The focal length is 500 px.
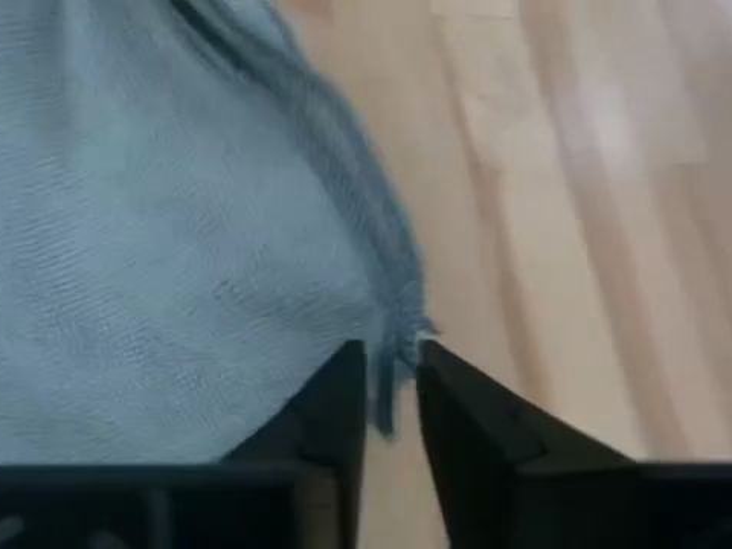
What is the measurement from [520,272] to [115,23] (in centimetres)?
17.3

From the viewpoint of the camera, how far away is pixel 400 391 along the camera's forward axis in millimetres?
178

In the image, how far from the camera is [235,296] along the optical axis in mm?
154

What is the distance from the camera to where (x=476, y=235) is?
0.202 meters

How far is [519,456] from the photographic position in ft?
0.197

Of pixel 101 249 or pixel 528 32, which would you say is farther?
pixel 528 32

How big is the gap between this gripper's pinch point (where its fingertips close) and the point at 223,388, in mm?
66

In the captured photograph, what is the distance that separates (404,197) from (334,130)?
0.123ft

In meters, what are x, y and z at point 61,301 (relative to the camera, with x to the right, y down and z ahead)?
(-0.087, 0.008, 0.137)

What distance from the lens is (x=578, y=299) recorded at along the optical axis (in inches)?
8.23

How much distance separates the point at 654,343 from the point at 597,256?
1.75 inches

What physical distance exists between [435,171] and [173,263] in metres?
0.110

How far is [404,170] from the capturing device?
199mm

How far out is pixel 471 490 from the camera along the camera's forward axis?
2.80 inches

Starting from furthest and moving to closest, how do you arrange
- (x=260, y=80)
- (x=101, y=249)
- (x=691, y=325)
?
(x=691, y=325)
(x=260, y=80)
(x=101, y=249)

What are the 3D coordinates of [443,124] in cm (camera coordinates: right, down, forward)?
(3.2, -6.4, 21.1)

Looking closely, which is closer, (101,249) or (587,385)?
(101,249)

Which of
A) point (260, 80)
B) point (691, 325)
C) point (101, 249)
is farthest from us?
point (691, 325)

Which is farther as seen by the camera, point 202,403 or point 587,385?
point 587,385

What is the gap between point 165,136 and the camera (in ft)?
0.515

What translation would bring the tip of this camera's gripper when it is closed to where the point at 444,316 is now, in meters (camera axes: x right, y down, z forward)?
(0.024, -0.004, 0.079)

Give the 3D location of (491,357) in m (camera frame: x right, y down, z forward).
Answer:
(0.048, 0.032, 0.190)

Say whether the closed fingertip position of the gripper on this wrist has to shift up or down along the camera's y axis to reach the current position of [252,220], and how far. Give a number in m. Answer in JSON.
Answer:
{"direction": "up", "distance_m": 0.038}

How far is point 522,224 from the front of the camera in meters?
0.210

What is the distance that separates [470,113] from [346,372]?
163mm

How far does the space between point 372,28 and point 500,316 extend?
133mm

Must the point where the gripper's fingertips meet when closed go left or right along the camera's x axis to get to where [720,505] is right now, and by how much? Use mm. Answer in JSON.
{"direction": "right", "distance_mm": 20}
